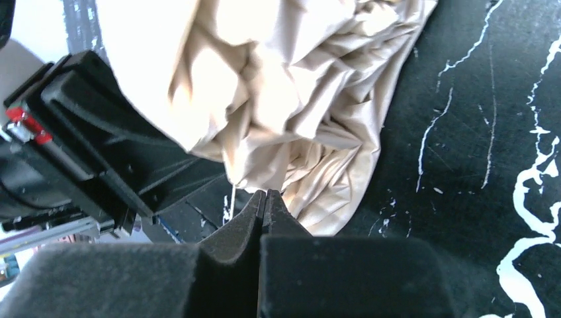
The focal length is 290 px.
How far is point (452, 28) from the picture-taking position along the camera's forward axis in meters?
0.125

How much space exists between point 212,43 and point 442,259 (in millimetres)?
153

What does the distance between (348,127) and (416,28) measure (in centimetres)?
5.5

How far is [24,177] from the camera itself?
16.0cm

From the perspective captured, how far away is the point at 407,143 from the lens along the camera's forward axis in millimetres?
150

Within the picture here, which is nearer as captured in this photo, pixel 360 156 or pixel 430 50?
pixel 430 50

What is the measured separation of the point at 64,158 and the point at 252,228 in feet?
0.398

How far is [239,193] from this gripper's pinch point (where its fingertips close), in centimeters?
11.9

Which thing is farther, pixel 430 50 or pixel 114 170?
pixel 114 170

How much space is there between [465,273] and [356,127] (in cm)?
9.2

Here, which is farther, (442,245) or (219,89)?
(442,245)

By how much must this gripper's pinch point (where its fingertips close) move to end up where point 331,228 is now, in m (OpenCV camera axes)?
(0.041, 0.025, 0.037)

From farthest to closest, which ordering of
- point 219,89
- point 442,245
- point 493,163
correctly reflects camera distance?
point 442,245 > point 493,163 > point 219,89

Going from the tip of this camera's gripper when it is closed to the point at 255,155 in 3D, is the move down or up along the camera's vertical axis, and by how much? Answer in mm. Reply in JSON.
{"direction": "up", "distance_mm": 21}

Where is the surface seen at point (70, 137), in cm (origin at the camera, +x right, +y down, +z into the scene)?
(-10.9, -1.3, 14.6)

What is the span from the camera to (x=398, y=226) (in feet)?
0.538

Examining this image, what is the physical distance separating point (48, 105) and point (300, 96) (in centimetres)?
12.1

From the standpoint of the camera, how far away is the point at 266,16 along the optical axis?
92 millimetres

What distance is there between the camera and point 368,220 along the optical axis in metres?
0.177

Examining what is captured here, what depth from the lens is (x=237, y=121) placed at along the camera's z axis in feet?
0.391

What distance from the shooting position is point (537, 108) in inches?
4.42

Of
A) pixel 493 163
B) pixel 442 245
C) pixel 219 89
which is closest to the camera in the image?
pixel 219 89

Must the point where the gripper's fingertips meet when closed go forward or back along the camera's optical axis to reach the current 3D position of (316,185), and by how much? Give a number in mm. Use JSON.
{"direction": "forward", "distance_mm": 32}

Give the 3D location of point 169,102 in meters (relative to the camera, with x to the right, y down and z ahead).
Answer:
(-0.042, -0.022, 0.108)

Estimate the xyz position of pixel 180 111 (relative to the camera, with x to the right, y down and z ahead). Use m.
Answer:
(-0.038, -0.019, 0.110)

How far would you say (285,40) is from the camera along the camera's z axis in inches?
3.83
